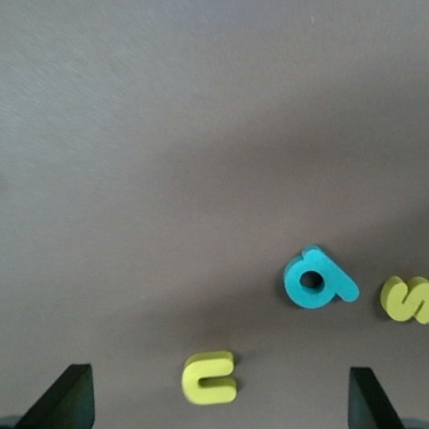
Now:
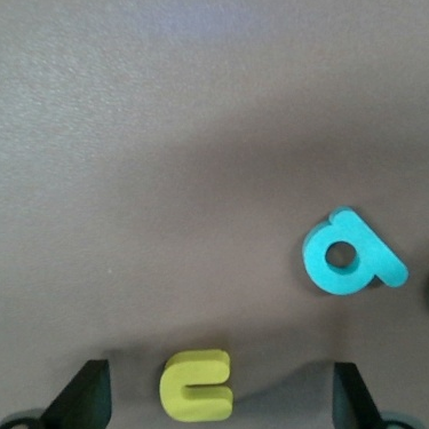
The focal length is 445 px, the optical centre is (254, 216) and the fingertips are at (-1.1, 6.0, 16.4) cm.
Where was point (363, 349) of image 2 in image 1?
[329, 346]
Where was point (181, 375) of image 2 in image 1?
[197, 370]
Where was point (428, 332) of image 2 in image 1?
[375, 333]
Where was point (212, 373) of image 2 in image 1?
[220, 368]
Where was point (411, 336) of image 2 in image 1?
[363, 336]
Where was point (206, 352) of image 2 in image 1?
[216, 353]
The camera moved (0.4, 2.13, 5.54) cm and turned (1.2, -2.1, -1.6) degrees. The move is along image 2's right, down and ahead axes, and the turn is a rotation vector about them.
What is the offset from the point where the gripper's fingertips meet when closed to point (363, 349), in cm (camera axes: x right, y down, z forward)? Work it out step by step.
Match in image 1: (329, 346)
Lens distortion: small
With the camera's turn undone = (329, 346) rotated by (-1.2, 2.1, 1.6) degrees = (343, 359)
Shift in x = 343 − 363 = -20 px
Pixels from centre = 343 − 254 = 89 px
Depth = (focal length × move right − pixels from centre × move ahead) / shift = (445 × 0.4 − 89 × 5.54) / (-20) = (178 − 493.06) / (-20) = -315.06 / (-20) = 15.8 cm
Right of the camera = (x − centre x) × depth / focal length = (363 − 254) × 15.8 / 445 = 3.9 cm
Down from the camera = (y − centre y) × depth / focal length = (349 − 216) × 15.8 / 445 = 4.7 cm
Offset = (right, down, depth) − fingertips = (3.9, 4.7, 15.8) − (-1.1, 6.0, 16.4) = (5.0, -1.3, -0.6) cm
Between the fingers? maybe
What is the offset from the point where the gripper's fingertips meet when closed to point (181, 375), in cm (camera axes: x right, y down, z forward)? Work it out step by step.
Match in image 1: (197, 370)
Lens distortion: small
With the camera's turn undone = (197, 370) rotated by (-1.2, 2.1, 1.6) degrees = (209, 378)
Shift in x = 209 − 181 = 28 px
Pixels from centre = 209 − 254 = -45 px
Depth = (focal length × move right − pixels from centre × move ahead) / shift = (445 × 0.4 − (-45) × 5.54) / 28 = (178 − (-249.3)) / 28 = 427.3 / 28 = 15.3 cm
Right of the camera = (x − centre x) × depth / focal length = (181 − 254) × 15.3 / 445 = -2.5 cm
Down from the camera = (y − centre y) × depth / focal length = (375 − 216) × 15.3 / 445 = 5.5 cm
Offset = (right, down, depth) − fingertips = (-2.5, 5.5, 15.3) − (-1.1, 6.0, 16.4) = (-1.4, -0.5, -1.1) cm
Between the fingers? yes
